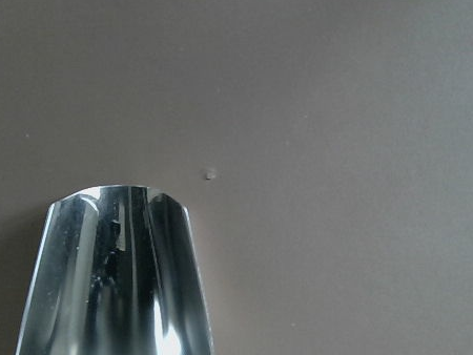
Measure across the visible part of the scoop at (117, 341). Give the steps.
Real size ≈ 9.2 cm
Edges: (18, 341), (211, 341)
Size in the image = 211 - 18 = 193 px
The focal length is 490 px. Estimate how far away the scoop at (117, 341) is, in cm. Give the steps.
Depth = focal length × real size / size in the image = 490 × 9.2 / 193 = 23.4 cm
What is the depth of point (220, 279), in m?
0.267
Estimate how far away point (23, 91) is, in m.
0.259
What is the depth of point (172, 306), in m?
0.237
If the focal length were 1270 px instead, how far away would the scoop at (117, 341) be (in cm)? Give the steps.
Depth = focal length × real size / size in the image = 1270 × 9.2 / 193 = 60.5 cm
